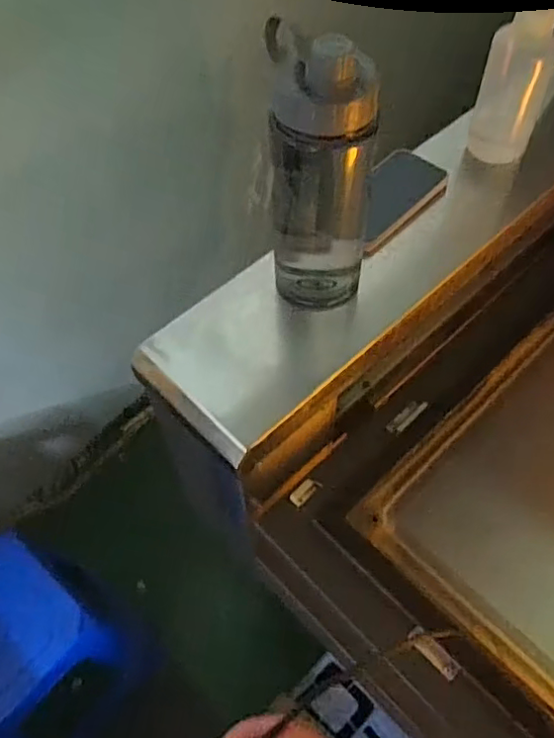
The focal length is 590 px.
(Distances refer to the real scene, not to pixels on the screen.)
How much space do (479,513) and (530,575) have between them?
116 mm

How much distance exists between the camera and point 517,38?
0.63 metres

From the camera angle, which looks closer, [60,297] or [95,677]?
[60,297]

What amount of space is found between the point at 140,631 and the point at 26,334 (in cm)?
82.8

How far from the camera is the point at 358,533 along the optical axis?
0.58 meters

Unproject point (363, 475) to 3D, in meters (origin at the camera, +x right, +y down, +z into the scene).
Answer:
(0.092, 0.114, 0.630)

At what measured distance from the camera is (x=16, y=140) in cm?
116.4

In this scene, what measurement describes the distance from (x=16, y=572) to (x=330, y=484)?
2.273 feet

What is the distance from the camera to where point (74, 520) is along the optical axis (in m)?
1.56

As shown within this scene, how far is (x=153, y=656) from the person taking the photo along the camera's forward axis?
60.42 inches

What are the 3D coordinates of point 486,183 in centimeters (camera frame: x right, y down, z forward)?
(26.0, -23.1, 73.4)

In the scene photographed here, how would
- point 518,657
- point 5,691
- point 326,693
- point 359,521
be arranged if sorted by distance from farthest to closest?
point 326,693 > point 5,691 > point 359,521 > point 518,657

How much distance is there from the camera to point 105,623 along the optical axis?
5.121ft

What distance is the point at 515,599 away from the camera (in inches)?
36.72

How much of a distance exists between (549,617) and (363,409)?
49.0 centimetres

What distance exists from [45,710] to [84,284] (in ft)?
3.48

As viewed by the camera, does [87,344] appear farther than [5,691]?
Yes

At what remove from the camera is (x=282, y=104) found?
45.6 centimetres

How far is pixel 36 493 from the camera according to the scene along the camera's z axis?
150.3 cm

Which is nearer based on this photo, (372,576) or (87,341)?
(372,576)

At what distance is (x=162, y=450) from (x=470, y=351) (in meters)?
1.04

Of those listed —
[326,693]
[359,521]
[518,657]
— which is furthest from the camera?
[326,693]

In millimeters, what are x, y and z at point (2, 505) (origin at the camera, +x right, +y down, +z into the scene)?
(-678, 336, 1456)
